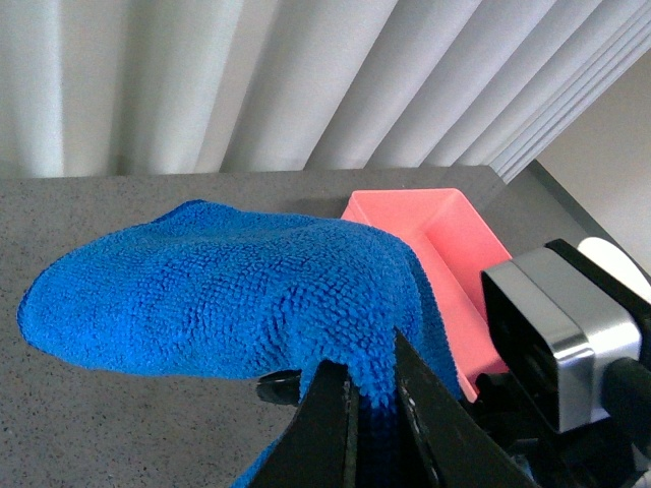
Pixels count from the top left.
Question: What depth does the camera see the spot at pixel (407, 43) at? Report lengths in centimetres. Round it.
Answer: 62 cm or so.

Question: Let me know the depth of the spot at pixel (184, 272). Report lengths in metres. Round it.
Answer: It's about 0.12 m away.

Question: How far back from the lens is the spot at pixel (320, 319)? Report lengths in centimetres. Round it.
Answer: Depth: 8 cm.

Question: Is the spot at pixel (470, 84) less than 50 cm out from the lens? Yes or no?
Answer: no

